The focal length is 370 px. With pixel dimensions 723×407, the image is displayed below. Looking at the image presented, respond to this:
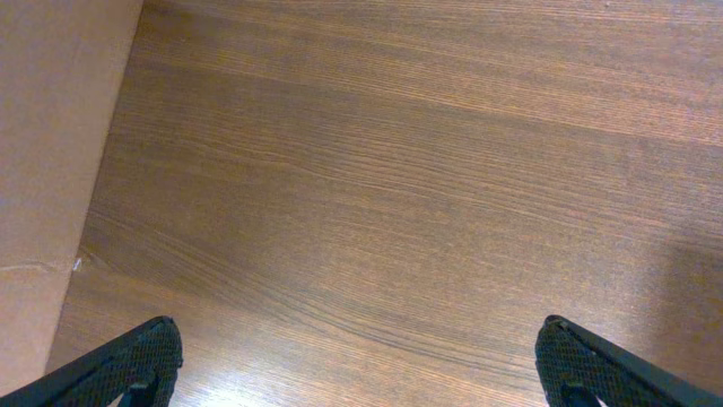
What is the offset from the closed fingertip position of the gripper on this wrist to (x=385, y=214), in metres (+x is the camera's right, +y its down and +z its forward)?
(0.027, -0.023, 0.310)

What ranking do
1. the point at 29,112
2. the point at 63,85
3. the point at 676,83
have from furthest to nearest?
the point at 63,85, the point at 29,112, the point at 676,83

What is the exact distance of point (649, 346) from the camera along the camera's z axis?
0.344m

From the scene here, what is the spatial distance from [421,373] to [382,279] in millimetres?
105

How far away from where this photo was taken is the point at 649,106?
365mm

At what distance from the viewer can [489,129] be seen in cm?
39.4

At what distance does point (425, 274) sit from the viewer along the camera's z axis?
1.283 ft

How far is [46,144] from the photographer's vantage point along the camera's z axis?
419 mm

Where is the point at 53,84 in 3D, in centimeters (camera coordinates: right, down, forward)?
(-35.1, -13.7, 41.2)

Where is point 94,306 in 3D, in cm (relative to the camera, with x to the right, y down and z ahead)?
(-34.5, 13.1, 46.7)

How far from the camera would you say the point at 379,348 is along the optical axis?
1.287 feet

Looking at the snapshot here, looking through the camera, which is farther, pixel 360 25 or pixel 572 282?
pixel 360 25

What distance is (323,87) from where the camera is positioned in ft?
1.429

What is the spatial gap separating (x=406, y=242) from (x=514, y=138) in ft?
0.523

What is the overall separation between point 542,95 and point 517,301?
0.217 m

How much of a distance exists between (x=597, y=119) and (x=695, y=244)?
15.0 centimetres

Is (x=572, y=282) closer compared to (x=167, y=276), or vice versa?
(x=572, y=282)

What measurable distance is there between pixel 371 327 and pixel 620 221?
0.902ft

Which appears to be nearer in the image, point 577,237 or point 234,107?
point 577,237

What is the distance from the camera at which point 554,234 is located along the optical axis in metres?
0.371

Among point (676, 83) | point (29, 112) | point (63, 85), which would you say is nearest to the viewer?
point (676, 83)

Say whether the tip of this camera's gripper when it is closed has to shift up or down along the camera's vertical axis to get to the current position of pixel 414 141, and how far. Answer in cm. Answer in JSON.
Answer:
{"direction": "up", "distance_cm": 10.3}

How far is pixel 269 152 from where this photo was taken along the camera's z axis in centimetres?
44.0

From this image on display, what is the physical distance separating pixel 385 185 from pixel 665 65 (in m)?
0.308

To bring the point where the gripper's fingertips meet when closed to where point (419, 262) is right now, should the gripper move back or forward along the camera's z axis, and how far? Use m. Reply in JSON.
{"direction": "forward", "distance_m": 0.298}

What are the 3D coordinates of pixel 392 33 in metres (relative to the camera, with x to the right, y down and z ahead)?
(0.035, -0.200, 0.426)

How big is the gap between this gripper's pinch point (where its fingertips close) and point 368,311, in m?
0.314
